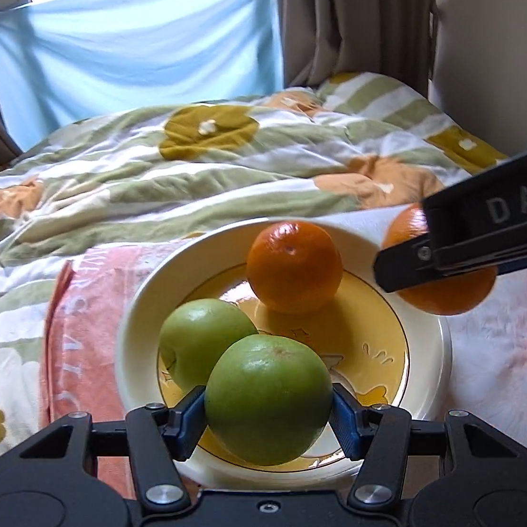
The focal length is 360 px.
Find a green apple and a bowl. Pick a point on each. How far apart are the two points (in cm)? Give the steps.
Green apple: at (270, 386), depth ≈ 11.7 cm
Bowl: at (386, 350), depth ≈ 21.7 cm
Offset across the image ≈ 7.5 cm
Depth offset = 21.7 - 11.7 = 10.0 cm
Total distance = √(offset across the image² + depth offset²) = √(7.5² + 10.0²) = 12.5 cm
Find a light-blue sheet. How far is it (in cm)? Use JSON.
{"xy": [101, 50], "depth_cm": 95.8}
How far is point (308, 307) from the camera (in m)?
0.223
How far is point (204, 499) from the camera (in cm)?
6.2
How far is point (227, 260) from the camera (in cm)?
26.6
